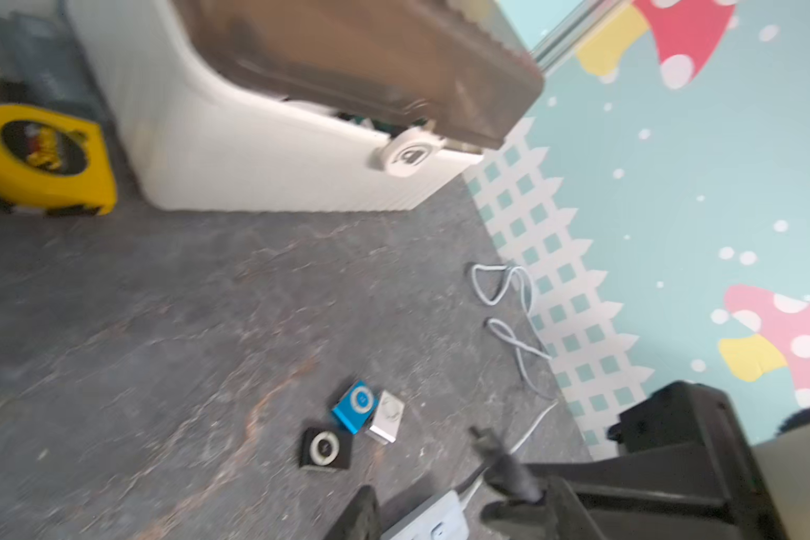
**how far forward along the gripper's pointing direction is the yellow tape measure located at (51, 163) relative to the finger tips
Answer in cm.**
15.7 cm.

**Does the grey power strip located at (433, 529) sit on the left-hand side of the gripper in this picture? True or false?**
True.

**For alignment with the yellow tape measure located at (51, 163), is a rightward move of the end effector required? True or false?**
False.

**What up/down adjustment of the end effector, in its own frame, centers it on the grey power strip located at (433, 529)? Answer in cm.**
21.4 cm down.

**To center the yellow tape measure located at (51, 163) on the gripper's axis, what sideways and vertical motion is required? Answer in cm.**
23.9 cm to the left, 6.5 cm up.

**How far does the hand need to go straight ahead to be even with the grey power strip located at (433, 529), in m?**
0.130 m.

